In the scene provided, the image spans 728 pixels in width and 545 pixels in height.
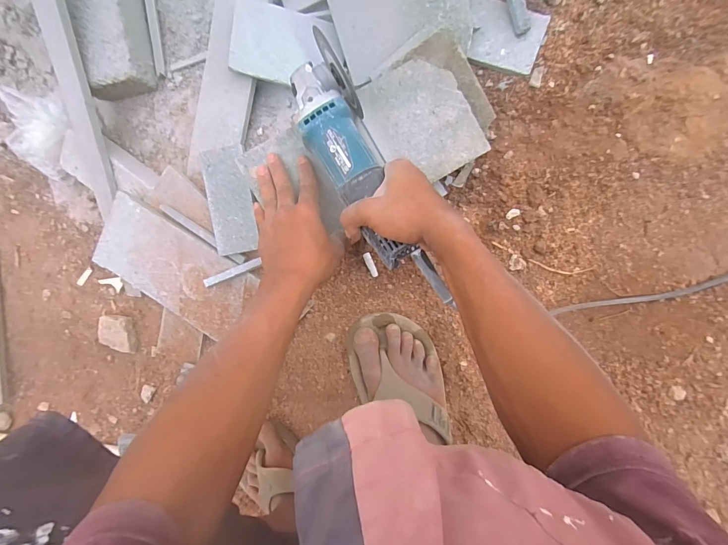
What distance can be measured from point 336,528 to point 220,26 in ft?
1.956

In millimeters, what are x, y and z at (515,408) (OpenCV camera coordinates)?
(117, 105, 279)

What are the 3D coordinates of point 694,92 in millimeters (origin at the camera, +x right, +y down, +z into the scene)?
(438, -239, 479)

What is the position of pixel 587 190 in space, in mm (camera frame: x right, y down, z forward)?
(311, -115, 501)

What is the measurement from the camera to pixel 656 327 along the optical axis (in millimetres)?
491

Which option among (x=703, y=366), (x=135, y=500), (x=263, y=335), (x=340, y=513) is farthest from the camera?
(x=703, y=366)

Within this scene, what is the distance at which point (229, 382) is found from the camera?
0.949ft

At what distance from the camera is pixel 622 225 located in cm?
49.7

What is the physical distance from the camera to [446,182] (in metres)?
0.529

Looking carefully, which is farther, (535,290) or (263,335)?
(535,290)

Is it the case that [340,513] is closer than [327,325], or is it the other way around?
[340,513]

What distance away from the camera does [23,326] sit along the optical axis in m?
0.661

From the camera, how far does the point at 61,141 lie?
57.0cm

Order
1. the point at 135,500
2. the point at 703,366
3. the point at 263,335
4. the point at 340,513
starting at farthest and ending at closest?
the point at 703,366 > the point at 263,335 > the point at 135,500 > the point at 340,513

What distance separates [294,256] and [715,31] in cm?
64.5

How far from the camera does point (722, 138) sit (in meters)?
0.474

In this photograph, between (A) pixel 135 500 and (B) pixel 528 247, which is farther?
(B) pixel 528 247

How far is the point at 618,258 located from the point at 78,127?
0.798m

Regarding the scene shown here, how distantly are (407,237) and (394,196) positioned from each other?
0.040m

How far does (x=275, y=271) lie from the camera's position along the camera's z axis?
0.378 metres

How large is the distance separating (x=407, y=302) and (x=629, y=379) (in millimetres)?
316

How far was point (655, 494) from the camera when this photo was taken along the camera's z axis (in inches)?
8.47

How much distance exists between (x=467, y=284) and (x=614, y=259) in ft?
1.039
